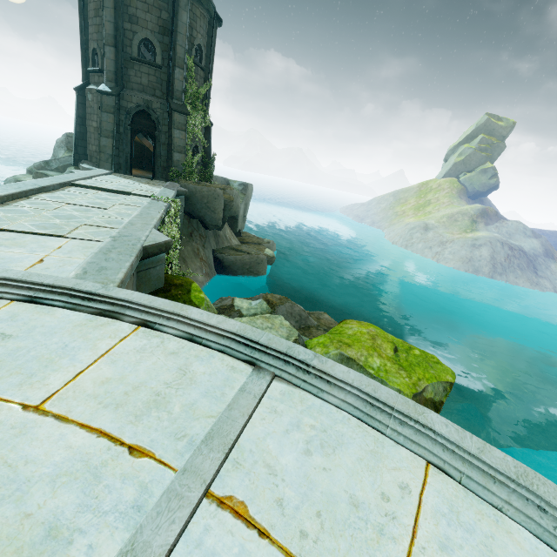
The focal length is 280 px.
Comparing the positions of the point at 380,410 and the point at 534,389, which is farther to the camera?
the point at 534,389

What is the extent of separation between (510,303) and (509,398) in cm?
1173

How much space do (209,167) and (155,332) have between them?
18436 mm

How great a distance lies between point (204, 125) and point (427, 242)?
3385cm

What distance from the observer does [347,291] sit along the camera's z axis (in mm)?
36844

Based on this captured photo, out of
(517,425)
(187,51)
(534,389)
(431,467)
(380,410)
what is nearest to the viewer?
(431,467)

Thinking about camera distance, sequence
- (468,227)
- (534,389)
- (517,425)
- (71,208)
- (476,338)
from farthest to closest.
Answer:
(468,227)
(476,338)
(534,389)
(517,425)
(71,208)

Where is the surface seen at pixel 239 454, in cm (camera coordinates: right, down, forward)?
(-29, 132, 209)

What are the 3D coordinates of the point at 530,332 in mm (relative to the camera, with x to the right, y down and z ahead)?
(25063, 5411, 27703)

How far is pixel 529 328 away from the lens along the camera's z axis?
28.0 meters

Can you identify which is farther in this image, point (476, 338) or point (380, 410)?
point (476, 338)

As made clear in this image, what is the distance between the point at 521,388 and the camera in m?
23.5

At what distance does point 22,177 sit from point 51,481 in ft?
66.7

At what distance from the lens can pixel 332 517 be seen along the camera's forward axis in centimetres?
183

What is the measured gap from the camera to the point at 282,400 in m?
2.67

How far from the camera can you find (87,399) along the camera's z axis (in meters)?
2.26

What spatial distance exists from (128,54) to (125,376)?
59.3 feet

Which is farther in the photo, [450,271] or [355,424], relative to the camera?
[450,271]

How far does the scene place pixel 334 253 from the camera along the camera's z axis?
47.9m

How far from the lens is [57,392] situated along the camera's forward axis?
227cm

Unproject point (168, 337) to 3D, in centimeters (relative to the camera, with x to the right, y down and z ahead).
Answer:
(-127, 68, 321)

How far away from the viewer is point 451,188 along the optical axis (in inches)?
2160

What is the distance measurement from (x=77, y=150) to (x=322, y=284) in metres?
30.2
